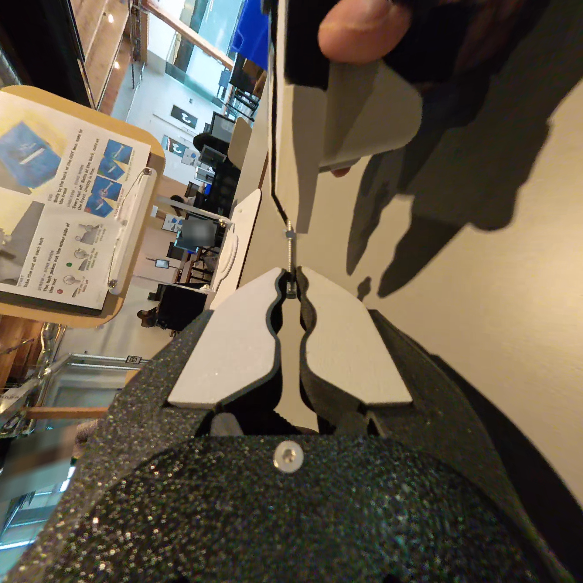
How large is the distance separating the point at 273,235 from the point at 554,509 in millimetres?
291

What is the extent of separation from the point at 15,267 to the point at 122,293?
13.6 centimetres

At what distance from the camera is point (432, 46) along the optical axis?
9.1cm

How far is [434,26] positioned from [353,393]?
129 millimetres

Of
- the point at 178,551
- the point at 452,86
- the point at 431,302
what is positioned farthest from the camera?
the point at 452,86

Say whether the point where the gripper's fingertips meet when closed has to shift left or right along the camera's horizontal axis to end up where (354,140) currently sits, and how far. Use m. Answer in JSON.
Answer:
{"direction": "right", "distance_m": 0.026}

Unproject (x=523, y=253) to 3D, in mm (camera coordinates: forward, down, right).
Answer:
(95, -15, 91)

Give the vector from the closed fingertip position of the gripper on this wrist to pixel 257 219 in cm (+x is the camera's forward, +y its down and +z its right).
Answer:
(23.4, -10.2, -5.2)

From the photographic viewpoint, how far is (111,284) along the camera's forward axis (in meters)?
0.383

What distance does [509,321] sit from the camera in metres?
0.094

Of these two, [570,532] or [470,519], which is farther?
[570,532]

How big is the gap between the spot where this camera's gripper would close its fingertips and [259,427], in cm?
11.3

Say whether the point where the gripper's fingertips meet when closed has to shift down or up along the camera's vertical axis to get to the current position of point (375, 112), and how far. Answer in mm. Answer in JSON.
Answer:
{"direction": "up", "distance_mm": 61}

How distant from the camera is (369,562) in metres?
0.038

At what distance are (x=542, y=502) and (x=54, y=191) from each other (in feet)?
1.873

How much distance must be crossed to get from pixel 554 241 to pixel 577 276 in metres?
0.015

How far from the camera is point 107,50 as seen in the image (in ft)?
16.198

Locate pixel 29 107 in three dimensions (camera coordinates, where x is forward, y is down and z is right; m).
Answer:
(0.366, -0.276, -0.392)

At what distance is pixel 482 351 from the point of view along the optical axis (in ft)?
0.323

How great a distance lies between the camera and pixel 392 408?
0.064 m

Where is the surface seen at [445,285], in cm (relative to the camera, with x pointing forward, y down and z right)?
(11.7, -0.3, 7.4)

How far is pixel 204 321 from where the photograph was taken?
3.56 inches

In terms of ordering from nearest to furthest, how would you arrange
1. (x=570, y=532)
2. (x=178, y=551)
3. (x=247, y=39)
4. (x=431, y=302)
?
(x=178, y=551)
(x=570, y=532)
(x=431, y=302)
(x=247, y=39)

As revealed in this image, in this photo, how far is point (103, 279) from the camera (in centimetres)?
38.9

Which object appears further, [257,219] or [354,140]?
[257,219]

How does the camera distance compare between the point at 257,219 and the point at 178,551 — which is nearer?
the point at 178,551

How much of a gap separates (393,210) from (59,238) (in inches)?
18.49
